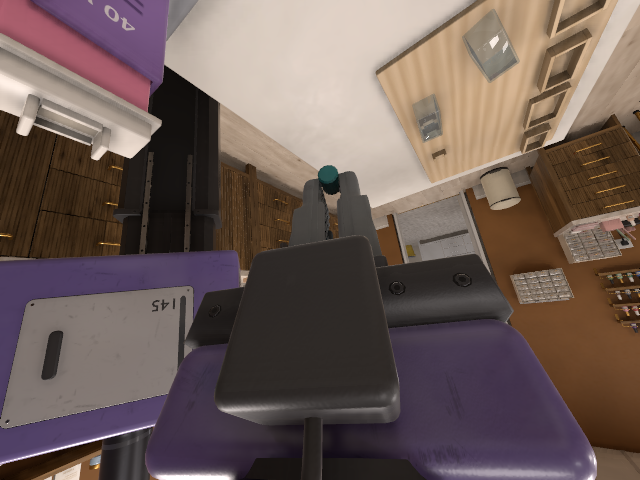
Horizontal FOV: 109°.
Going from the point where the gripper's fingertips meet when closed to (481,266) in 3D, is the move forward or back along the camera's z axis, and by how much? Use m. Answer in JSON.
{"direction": "back", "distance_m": 0.090}

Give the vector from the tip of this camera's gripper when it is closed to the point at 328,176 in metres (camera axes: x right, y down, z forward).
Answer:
(-0.004, -0.007, -0.016)

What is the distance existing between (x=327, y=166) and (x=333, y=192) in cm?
1.8

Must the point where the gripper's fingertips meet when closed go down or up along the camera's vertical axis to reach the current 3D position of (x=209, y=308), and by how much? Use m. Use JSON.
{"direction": "down", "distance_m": 0.056}

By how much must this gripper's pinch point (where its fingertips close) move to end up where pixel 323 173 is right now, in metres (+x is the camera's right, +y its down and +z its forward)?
(-0.007, -0.009, -0.015)

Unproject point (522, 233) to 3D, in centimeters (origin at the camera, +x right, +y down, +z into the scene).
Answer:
(208.5, -6.7, 233.7)

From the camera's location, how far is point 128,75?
0.387ft

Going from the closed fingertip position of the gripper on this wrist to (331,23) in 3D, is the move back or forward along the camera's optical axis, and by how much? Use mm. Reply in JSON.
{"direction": "forward", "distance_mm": 65}

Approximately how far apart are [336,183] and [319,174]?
0.012 m

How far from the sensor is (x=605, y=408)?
1.867m

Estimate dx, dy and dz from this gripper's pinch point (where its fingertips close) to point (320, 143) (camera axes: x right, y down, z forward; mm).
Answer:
(-8, -130, 225)

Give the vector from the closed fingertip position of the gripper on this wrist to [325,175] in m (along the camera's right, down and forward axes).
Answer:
(-0.006, -0.008, -0.015)

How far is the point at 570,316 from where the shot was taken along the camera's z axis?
2.057m

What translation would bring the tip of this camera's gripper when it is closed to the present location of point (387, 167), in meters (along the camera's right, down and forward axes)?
(0.133, -0.120, 0.322)

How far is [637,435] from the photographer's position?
1.760 meters

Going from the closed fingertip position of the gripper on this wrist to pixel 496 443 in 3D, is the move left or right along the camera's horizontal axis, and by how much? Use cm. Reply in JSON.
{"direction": "right", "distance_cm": 2.2}

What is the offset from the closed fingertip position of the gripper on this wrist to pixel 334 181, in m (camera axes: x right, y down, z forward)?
(0.000, -0.004, -0.016)

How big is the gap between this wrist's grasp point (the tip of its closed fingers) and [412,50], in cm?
21.7

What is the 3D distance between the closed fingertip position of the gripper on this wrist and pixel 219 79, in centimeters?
21.9
